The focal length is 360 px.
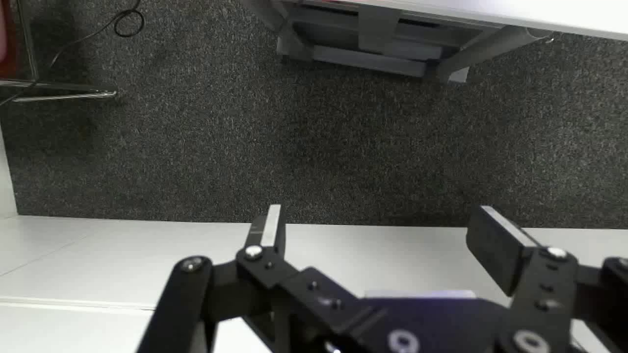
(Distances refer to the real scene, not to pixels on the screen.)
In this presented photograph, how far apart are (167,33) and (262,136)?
1.156 ft

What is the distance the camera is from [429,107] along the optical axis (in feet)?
2.985

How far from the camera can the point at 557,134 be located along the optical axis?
899 mm

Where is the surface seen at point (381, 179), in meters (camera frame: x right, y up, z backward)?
(0.182, -0.003, -0.969)

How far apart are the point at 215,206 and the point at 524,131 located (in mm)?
845

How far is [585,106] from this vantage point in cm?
87.6

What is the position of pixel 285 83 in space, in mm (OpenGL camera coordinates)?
(-74, 245, -926)

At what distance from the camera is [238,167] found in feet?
3.256

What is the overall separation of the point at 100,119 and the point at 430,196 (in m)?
0.932

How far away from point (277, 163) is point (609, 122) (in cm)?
83.2

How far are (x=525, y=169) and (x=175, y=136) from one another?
932 mm

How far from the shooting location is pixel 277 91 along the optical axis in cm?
93.3

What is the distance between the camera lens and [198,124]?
974mm

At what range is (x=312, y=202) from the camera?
1001 millimetres

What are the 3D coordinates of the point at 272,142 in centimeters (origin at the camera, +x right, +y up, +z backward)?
(-11.3, 9.7, -96.8)

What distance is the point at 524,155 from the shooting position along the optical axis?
3.018 feet

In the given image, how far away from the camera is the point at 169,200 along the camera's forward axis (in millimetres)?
1035

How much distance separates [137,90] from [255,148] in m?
0.353
